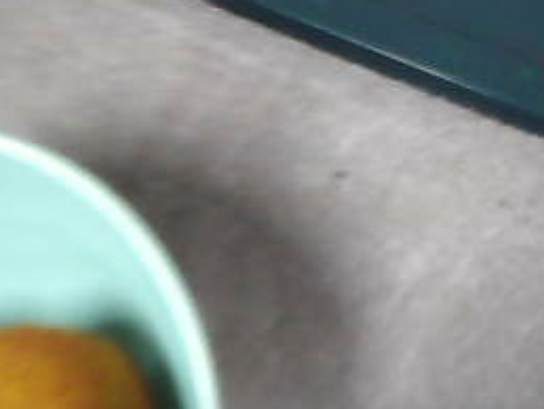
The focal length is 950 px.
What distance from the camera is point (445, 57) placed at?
213 mm

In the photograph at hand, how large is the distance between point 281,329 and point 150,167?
0.049 metres

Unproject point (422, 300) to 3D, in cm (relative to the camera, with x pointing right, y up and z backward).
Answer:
(3.2, -2.0, -20.4)

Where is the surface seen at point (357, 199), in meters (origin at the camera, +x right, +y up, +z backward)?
(0.019, 0.001, -0.212)

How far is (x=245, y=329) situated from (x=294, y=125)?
4.8 centimetres

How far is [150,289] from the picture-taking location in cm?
16.0

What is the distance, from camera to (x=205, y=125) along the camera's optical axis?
0.222 meters

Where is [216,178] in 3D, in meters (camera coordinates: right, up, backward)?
(-0.013, 0.006, -0.218)

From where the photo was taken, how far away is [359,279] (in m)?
0.207

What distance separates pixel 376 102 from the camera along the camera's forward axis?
219 millimetres

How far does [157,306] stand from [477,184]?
8.3cm

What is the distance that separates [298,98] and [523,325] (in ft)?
0.232

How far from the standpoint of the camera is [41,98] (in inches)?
9.04

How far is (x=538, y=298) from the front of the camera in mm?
201

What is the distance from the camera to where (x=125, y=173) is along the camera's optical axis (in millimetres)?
221

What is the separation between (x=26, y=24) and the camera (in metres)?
0.237
